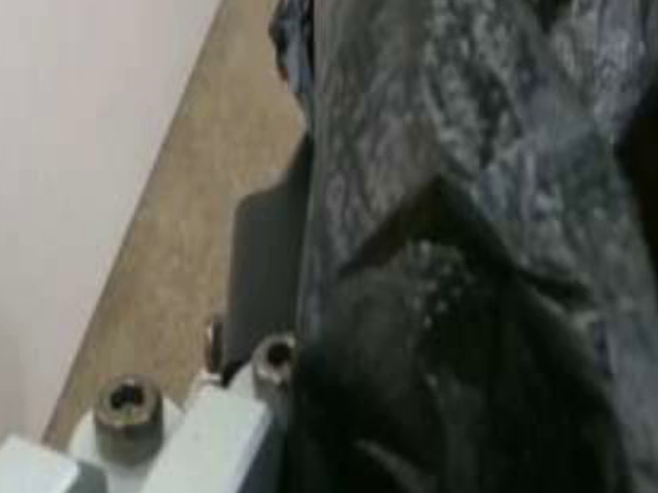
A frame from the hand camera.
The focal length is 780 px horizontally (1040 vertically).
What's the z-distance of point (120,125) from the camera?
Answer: Roughly 23 inches.
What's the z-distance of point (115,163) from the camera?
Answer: Roughly 23 inches.
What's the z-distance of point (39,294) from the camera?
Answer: Roughly 19 inches.
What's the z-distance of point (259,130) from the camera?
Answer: Roughly 31 inches.
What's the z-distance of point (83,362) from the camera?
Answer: Roughly 22 inches.
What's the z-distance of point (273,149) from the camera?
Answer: Roughly 30 inches.
